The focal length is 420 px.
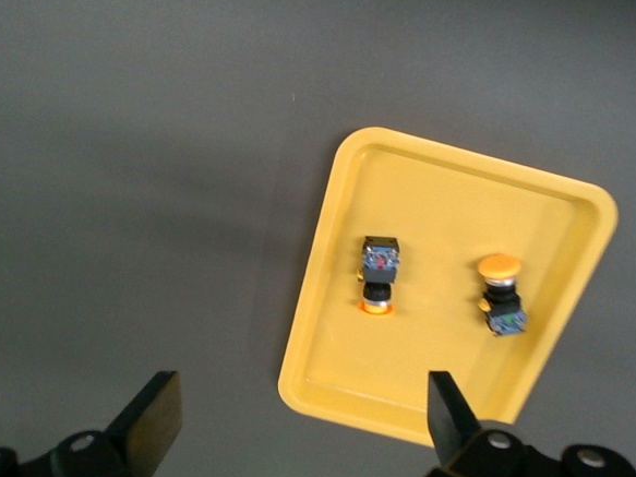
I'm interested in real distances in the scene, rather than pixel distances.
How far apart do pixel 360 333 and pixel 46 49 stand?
1.414ft

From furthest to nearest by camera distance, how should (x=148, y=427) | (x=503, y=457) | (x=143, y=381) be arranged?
(x=143, y=381)
(x=148, y=427)
(x=503, y=457)

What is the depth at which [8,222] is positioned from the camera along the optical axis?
1.565 feet

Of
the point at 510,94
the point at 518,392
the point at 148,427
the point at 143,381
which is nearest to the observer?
the point at 148,427

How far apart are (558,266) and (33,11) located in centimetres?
56.6

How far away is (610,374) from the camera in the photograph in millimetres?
463

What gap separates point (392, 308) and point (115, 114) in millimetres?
345

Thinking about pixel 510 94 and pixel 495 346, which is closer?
pixel 510 94

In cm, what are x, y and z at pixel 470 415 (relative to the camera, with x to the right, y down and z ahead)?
(4.3, 5.0, 11.8)

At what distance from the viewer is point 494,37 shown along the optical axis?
36.4cm

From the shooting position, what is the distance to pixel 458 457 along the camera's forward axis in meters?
0.10

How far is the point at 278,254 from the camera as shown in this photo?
0.46m

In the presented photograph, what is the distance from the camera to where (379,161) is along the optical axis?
0.41 metres

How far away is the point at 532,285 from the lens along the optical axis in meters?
0.44

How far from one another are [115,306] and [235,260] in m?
0.16

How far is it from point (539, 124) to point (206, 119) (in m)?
0.32

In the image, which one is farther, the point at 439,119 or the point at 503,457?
the point at 439,119

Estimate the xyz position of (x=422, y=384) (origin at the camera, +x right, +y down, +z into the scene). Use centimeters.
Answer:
(12.3, 17.1, 49.1)

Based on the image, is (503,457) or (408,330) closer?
(503,457)

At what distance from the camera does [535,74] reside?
371 millimetres

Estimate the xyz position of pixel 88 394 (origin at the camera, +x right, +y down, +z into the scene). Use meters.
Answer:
(-0.299, 0.204, 0.551)

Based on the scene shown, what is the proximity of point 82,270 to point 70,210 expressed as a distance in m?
0.07

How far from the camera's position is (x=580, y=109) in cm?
37.6
